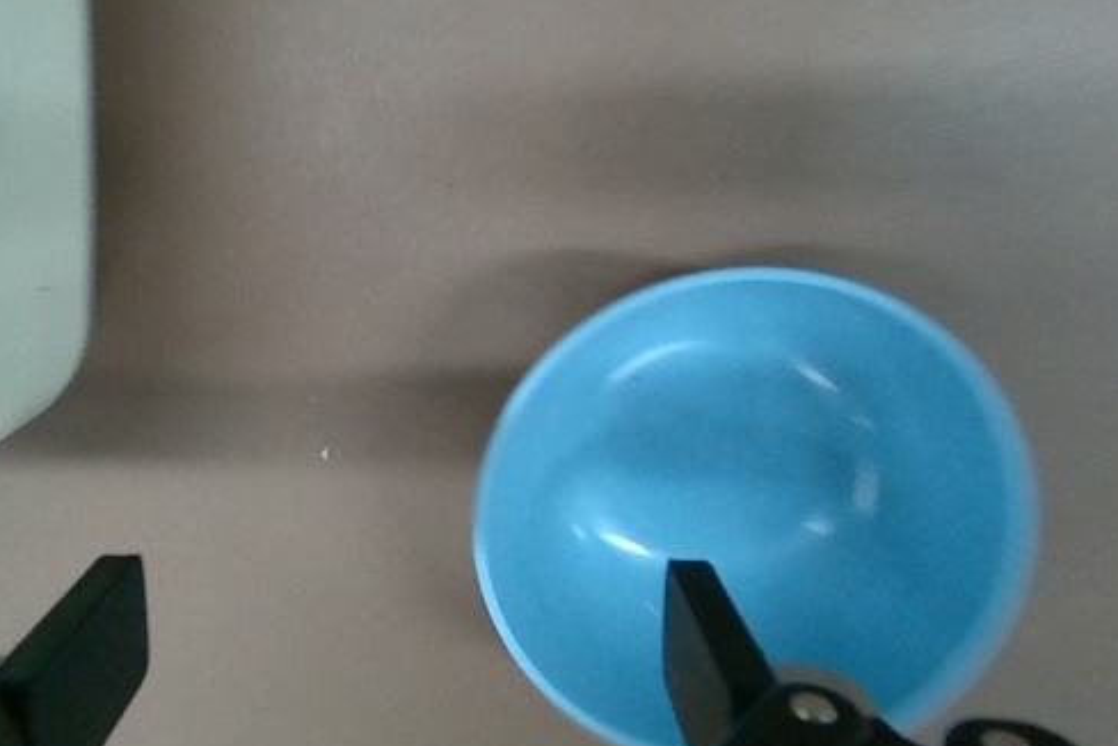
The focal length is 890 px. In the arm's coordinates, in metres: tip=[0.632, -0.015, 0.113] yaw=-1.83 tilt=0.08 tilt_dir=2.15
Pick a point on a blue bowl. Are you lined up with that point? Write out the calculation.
Blue bowl: at (780, 426)
Where the gripper would land: (445, 426)
Offset right in the picture ≈ 0.099 m
Offset up in the picture ≈ 0.002 m
Picture right, in the arm's axes = (cos(yaw), sin(yaw)) = (cos(-1.83), sin(-1.83)) = (-0.256, -0.967)
Picture up, in the arm's axes = (-sin(yaw), cos(yaw)) = (0.967, -0.256)
Move = offset right × picture right + offset up × picture up = 0.099 × (-0.256, -0.967) + 0.002 × (0.967, -0.256) = (-0.023, -0.096) m
New position = tip + move = (0.632, -0.015) + (-0.023, -0.096) = (0.609, -0.111) m
Distance to move = √((-0.023)² + (-0.096)²) = 0.099 m
Lined up (within 0.02 m)? 0.099 ≥ 0.02, so no
